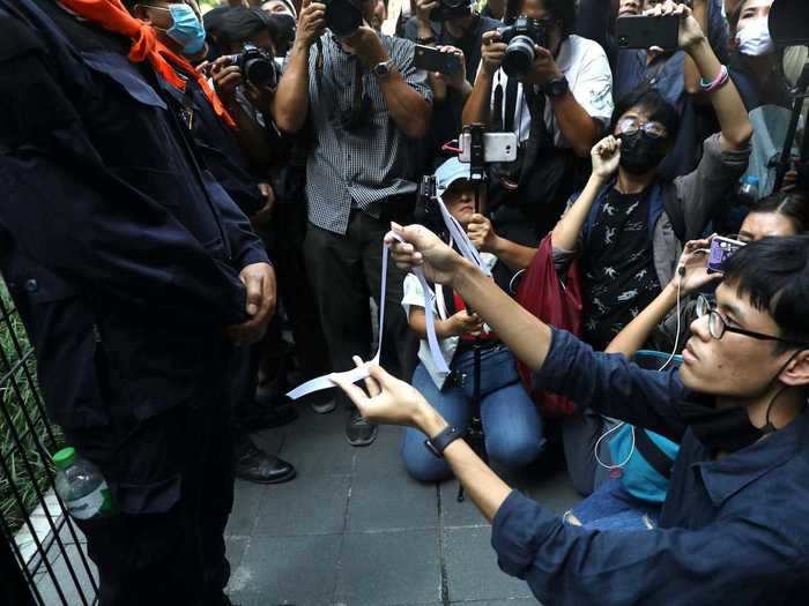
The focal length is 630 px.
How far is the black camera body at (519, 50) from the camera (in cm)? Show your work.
Edges: (520, 17), (520, 77)
Real size ≈ 24.6 cm
Size in pixels = 77 − 17 = 60 px
Depth = focal length × real size ÷ size in pixels = 630 × 24.6 ÷ 60 = 258.3 cm
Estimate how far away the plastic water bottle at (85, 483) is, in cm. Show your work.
Edges: (60, 449), (99, 517)
Real size ≈ 17.4 cm
Size in pixels = √((99 − 60)² + (517 − 449)²) = 78 px
Depth = focal length × real size ÷ size in pixels = 630 × 17.4 ÷ 78 = 140.5 cm
